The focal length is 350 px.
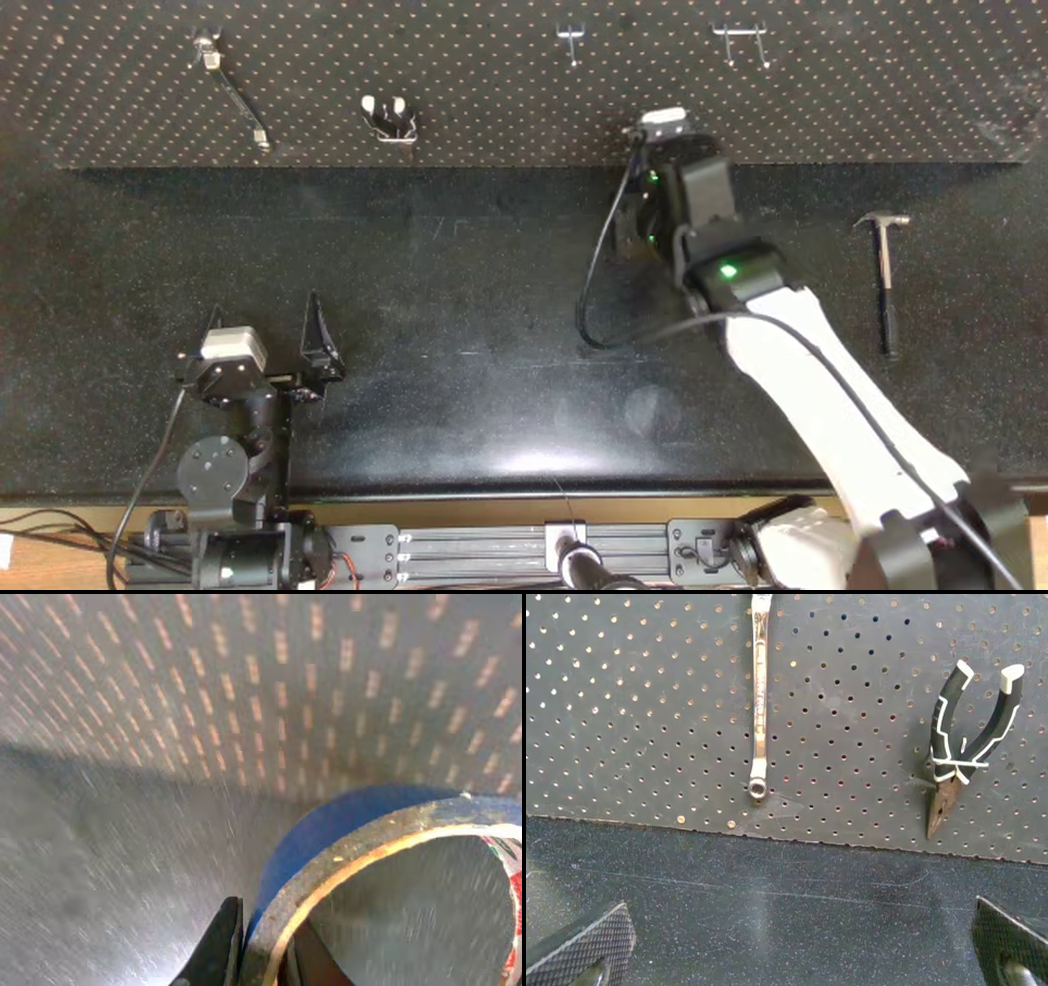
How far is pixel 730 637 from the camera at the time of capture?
0.981 ft

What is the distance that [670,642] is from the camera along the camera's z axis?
0.305 m

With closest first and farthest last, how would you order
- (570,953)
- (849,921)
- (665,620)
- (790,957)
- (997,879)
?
(570,953), (790,957), (849,921), (665,620), (997,879)

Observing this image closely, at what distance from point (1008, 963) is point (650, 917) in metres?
0.259

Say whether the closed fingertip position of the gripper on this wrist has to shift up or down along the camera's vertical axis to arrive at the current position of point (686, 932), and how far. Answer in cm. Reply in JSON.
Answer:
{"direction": "down", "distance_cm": 7.0}

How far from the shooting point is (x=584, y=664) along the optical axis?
31.8 cm

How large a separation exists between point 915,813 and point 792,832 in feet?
0.400

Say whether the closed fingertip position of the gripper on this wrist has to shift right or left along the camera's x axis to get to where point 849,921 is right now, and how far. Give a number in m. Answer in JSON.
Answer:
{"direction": "right", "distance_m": 0.048}

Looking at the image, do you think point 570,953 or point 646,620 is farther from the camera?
point 646,620

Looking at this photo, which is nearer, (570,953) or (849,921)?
(570,953)

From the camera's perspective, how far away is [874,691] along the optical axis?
30.3 cm

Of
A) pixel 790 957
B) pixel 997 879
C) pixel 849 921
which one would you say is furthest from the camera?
pixel 997 879

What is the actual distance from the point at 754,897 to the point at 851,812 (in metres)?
0.124

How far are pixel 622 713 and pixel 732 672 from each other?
11.3 cm

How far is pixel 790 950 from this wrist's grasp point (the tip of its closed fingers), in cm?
17.7

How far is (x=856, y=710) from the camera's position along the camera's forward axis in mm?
310

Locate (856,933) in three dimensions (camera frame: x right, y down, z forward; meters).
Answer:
(0.053, 0.110, 0.269)

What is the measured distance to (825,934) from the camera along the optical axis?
0.877 ft

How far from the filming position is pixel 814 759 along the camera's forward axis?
0.330 metres

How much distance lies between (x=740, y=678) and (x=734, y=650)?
0.024 meters

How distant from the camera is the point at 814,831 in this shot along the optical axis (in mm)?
356

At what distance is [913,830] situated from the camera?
0.345 m

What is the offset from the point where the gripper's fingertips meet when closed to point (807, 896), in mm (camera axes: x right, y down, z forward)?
(15, 54, 203)

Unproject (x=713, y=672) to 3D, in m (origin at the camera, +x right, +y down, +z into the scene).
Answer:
(-0.064, -0.103, 0.310)

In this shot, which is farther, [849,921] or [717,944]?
[849,921]

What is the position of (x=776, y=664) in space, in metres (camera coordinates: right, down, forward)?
(-0.009, -0.108, 0.303)

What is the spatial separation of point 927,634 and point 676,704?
22.4cm
